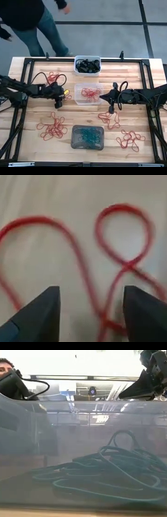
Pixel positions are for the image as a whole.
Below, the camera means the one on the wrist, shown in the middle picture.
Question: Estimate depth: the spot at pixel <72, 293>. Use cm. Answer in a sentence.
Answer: Seen from the camera, the spot at pixel <72, 293> lies at a depth of 11.9 cm.

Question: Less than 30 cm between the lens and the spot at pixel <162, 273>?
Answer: Yes.

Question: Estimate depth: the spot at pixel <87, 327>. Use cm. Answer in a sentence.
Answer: The spot at pixel <87, 327> lies at roughly 11.4 cm from the camera.

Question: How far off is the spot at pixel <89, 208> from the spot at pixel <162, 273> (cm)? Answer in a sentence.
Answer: The distance from the spot at pixel <162, 273> to the spot at pixel <89, 208> is 4.6 cm.

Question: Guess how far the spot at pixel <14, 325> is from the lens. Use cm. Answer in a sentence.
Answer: Seen from the camera, the spot at pixel <14, 325> lies at a depth of 6.9 cm.

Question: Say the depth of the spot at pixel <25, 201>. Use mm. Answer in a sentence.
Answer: The estimated depth of the spot at pixel <25, 201> from the camera is 133 mm.

